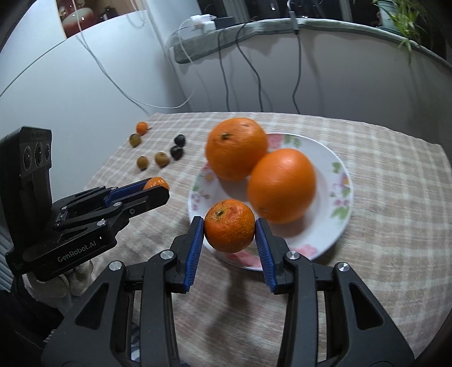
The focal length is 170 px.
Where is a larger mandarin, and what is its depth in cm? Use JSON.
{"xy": [229, 225], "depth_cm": 10.9}
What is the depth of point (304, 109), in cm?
46.1
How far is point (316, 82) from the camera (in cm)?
37.8
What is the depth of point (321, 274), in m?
0.07
